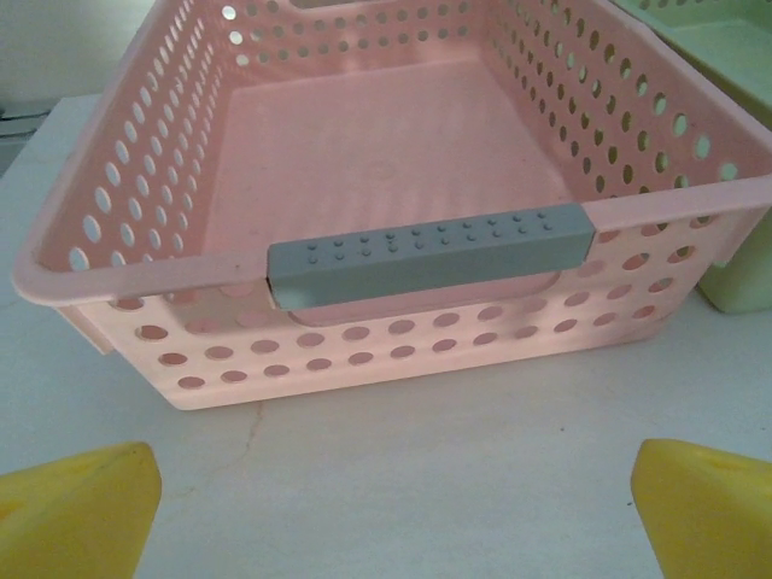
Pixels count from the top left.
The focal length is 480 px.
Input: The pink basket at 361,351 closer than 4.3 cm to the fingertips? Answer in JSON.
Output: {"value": false}
